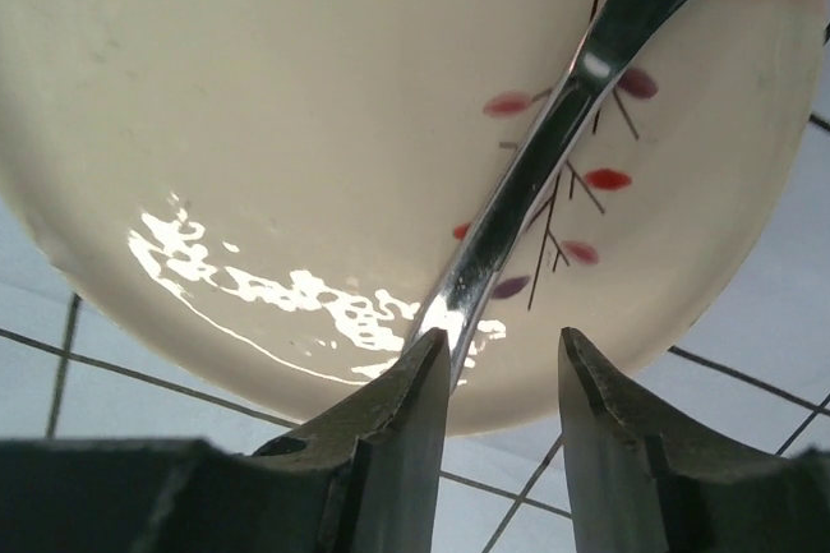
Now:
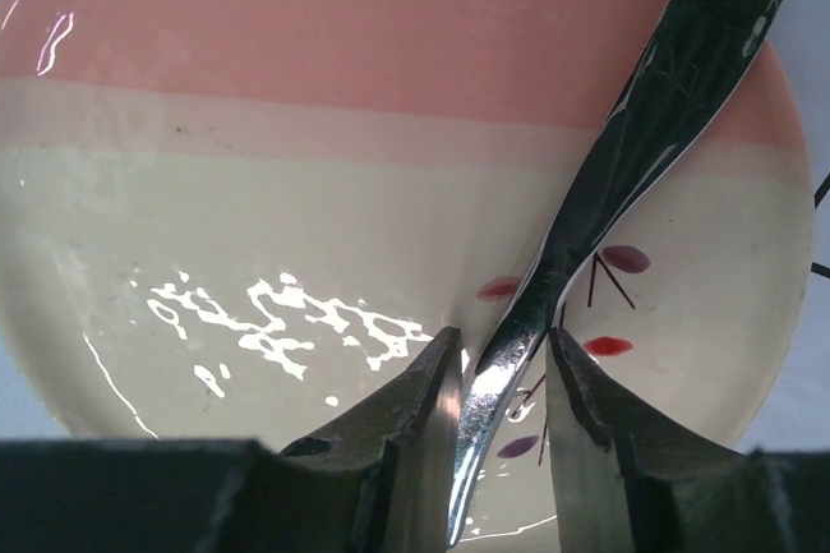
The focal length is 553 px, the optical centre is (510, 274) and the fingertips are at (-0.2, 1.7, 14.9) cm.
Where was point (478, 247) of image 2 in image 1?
[484, 55]
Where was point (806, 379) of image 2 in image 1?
[790, 237]
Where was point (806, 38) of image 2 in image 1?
out of view
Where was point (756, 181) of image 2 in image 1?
[773, 7]
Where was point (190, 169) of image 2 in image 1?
out of view
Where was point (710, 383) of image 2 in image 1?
[701, 233]
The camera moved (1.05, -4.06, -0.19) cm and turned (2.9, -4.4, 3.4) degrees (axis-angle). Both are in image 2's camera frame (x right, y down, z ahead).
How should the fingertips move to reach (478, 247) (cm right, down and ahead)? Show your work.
Same point in image 1: (484, 55)
Lens distortion: small
Without the rotation = (484, 55) rotated by (-2.9, 4.4, -3.4) degrees = (515, 88)
Disparity in y = 88 − 247 = -159 px
Pixels from centre = 88 − 274 = -186 px
Depth = (focal length × move down − pixels from centre × move ahead) ÷ disparity = (553 × (-4.06) − (-186) × (-0.19)) ÷ (-159) = (-2245.18 − 35.34) ÷ (-159) = -2280.52 ÷ (-159) = 14.3 cm
Right of the camera = (x − centre x) × depth ÷ focal length = (478 − 510) × 14.3 ÷ 553 = -0.8 cm
Down from the camera = (y − centre y) × depth ÷ focal length = (247 − 274) × 14.3 ÷ 553 = -0.7 cm
Offset = (right, down, depth) − fingertips = (-0.8, -0.7, 14.3) − (-0.2, 1.7, 14.9) = (-0.6, -2.4, -0.6) cm
Is that point where the fingertips would close? no
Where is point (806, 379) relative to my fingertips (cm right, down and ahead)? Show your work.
Same point in image 1: (790, 237)
Lens distortion: small
Without the rotation = (790, 237) rotated by (-2.9, 4.4, -3.4) degrees = (843, 246)
Disparity in y = 246 − 379 = -133 px
Pixels from centre = 246 − 274 = -28 px
Depth = (focal length × move down − pixels from centre × move ahead) ÷ disparity = (553 × (-4.06) − (-28) × (-0.19)) ÷ (-133) = (-2245.18 − 5.32) ÷ (-133) = -2250.5 ÷ (-133) = 16.9 cm
Right of the camera = (x − centre x) × depth ÷ focal length = (806 − 510) × 16.9 ÷ 553 = 9.0 cm
Down from the camera = (y − centre y) × depth ÷ focal length = (379 − 274) × 16.9 ÷ 553 = 3.2 cm
Offset = (right, down, depth) − fingertips = (9.0, 3.2, 16.9) − (-0.2, 1.7, 14.9) = (9.2, 1.5, 2.0) cm
Is that point where the fingertips would close? no
